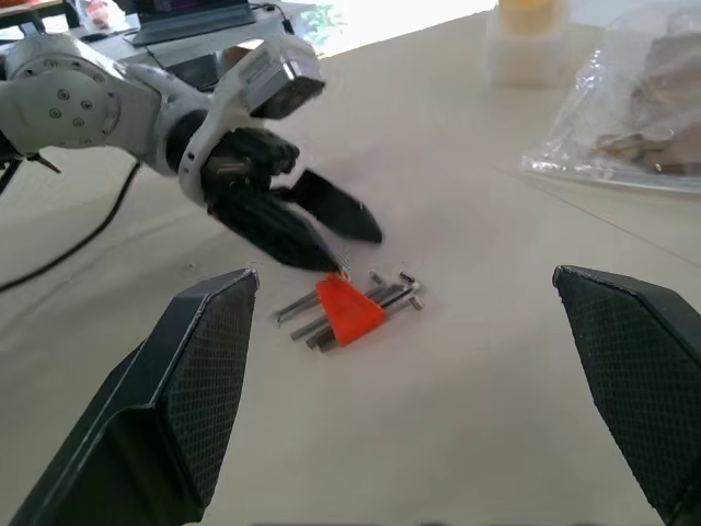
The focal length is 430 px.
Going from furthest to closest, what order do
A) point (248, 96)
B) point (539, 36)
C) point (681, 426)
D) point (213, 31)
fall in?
point (213, 31), point (539, 36), point (248, 96), point (681, 426)

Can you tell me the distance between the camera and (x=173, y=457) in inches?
2.44

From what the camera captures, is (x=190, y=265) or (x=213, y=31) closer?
(x=190, y=265)

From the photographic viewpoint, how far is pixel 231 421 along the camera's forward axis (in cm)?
8.0

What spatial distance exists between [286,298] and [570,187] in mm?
224

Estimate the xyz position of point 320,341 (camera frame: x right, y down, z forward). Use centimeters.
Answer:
(-1.4, 4.4, 24.0)

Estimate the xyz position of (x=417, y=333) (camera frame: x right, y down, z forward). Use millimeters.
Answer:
(40, 39, 237)

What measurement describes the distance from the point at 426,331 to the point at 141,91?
22.6 cm

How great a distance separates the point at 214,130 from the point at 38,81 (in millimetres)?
100

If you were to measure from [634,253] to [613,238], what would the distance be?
0.018 meters

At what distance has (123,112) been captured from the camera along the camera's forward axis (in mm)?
267

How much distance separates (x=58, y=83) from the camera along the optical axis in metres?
0.244

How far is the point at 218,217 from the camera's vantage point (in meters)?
0.263

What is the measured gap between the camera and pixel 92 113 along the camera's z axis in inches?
10.16

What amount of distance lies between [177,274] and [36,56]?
153 mm

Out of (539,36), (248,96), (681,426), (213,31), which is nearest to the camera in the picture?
(681,426)

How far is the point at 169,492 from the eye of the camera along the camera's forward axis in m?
0.064

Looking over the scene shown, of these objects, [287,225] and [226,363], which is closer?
[226,363]

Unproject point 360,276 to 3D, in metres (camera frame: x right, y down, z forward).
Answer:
(0.010, 0.010, 0.277)

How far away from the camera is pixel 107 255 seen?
0.338m

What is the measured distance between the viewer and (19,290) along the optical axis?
1.039 feet

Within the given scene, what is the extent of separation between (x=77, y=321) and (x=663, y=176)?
1.377 ft
